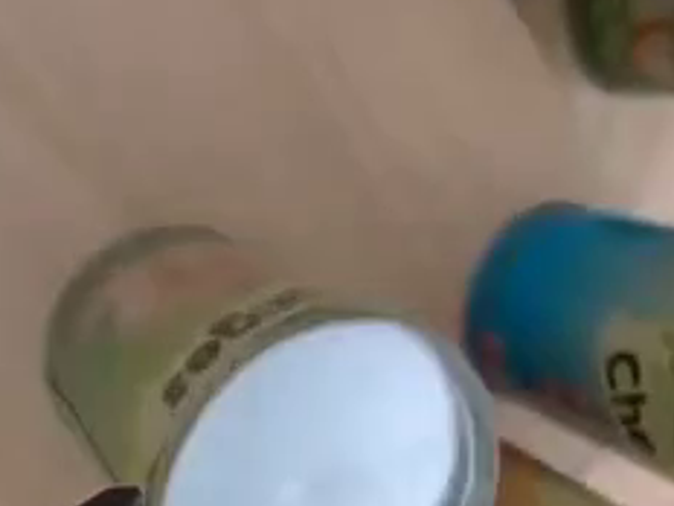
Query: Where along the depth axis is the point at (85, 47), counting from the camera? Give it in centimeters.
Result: around 23.0 centimeters
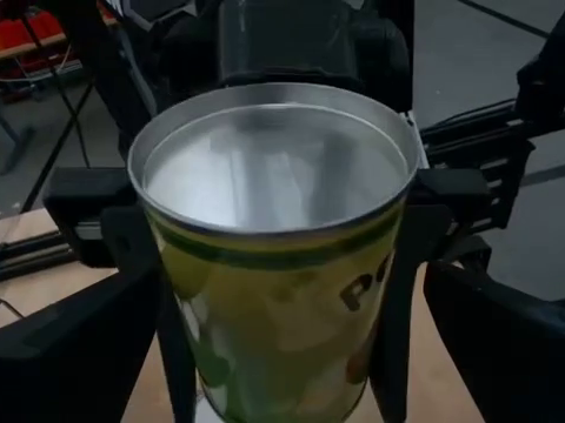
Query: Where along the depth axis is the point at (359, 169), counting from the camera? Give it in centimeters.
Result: around 8.6 centimeters
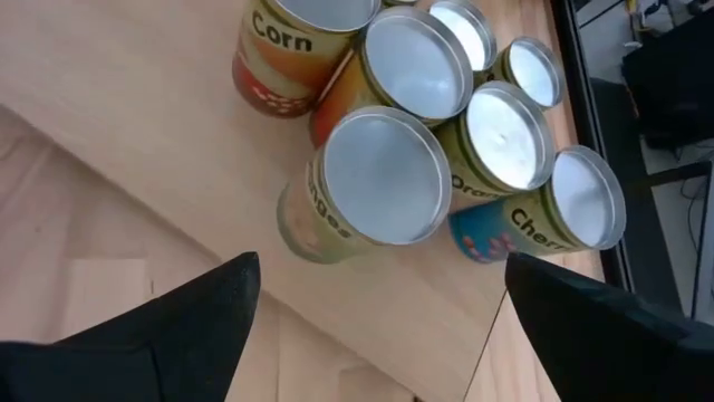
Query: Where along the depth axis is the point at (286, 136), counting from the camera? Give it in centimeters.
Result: around 26.2 centimeters
